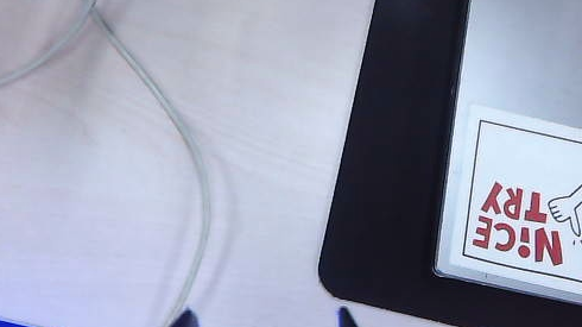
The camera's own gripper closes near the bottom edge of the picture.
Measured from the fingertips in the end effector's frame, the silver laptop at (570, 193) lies 0.145 meters right, 0.120 meters down and 0.176 meters forward.
